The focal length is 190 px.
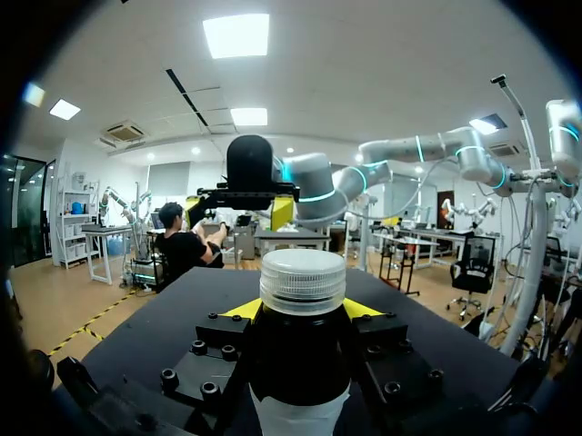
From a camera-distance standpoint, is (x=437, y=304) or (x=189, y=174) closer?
(x=437, y=304)

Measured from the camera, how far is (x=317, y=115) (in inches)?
107.22

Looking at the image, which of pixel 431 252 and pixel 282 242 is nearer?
pixel 282 242

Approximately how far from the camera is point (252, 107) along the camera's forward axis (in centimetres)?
247.4

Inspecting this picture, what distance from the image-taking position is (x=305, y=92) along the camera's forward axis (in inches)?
82.07

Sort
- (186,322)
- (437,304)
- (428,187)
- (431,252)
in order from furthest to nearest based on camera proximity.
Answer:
(428,187)
(431,252)
(437,304)
(186,322)

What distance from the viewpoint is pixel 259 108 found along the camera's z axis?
2.478 metres

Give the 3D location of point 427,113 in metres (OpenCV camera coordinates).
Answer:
(1.967, -1.662, 2.056)

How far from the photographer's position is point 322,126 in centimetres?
311.4

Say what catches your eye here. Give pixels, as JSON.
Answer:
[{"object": "bottle", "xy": [300, 362]}, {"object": "cap", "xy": [302, 277]}]

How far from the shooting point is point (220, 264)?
1.785 metres

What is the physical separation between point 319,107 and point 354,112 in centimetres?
53.9

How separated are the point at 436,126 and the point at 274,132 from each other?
3007 millimetres

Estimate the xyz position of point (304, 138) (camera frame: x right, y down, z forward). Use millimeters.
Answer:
(135, -1683, 3535)

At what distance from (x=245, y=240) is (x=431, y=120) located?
417.2 centimetres

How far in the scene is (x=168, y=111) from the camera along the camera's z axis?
2.143 metres

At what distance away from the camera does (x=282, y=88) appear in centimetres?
200.7

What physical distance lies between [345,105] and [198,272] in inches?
109.23
